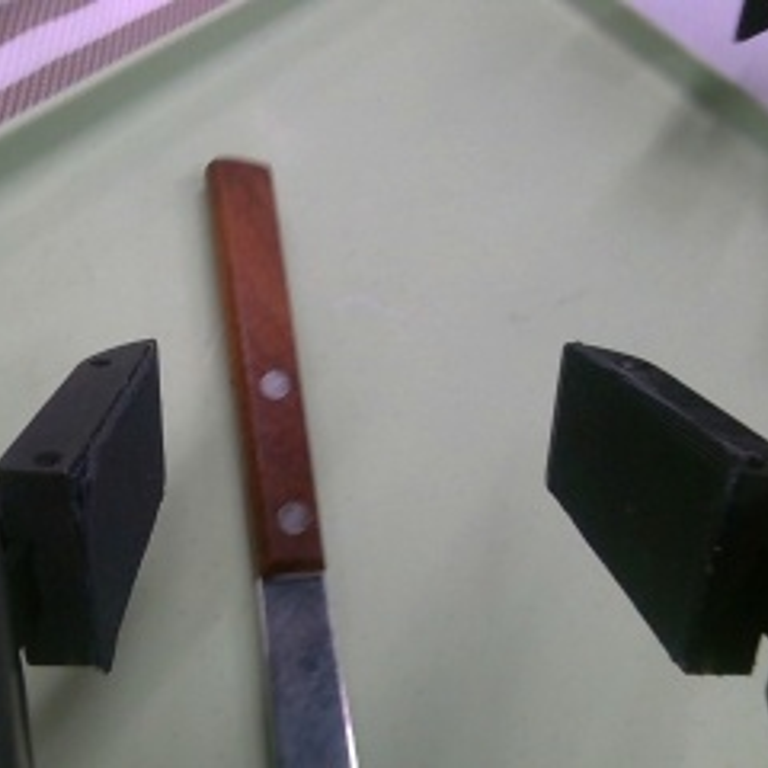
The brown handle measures 0.5 inches across.
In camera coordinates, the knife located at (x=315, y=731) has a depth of 4.7 inches.
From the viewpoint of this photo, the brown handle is 5.2 inches away.
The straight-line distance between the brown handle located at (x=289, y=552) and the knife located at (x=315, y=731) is 1.2 inches.
